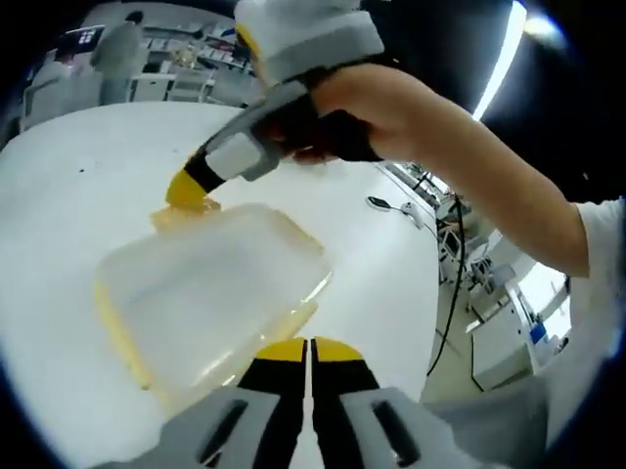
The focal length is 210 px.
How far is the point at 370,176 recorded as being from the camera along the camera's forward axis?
95.8 centimetres

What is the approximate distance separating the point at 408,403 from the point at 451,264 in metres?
3.43

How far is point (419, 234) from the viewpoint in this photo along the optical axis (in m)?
0.67

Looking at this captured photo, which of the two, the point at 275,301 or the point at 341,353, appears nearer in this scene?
the point at 341,353

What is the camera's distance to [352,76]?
0.240ft

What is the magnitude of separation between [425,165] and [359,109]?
5.0 cm

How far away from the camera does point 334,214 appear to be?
1.413 ft

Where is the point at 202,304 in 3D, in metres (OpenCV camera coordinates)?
(-0.099, 0.058, 0.168)

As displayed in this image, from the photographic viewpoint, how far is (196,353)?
0.13m

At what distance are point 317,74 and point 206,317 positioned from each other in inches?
7.76

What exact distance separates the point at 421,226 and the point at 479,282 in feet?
9.04

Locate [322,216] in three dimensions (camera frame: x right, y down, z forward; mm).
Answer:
(25, -50, 399)

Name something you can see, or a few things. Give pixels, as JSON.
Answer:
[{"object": "desk", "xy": [489, 332]}, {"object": "clear plastic container", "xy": [210, 293]}, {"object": "white table", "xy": [59, 195]}, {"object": "yellow latch", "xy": [115, 337]}]

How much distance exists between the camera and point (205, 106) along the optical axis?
2.314ft

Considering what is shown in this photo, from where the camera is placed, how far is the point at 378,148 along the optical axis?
11.5 cm

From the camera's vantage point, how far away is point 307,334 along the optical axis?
19.8 centimetres

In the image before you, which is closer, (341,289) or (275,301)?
(275,301)
